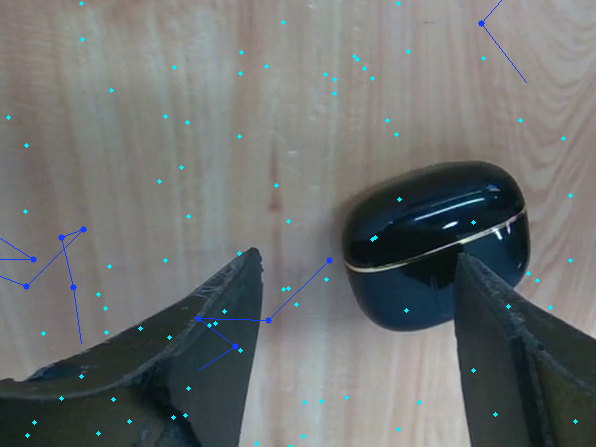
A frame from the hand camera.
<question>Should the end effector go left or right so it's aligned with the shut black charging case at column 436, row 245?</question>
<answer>Right</answer>
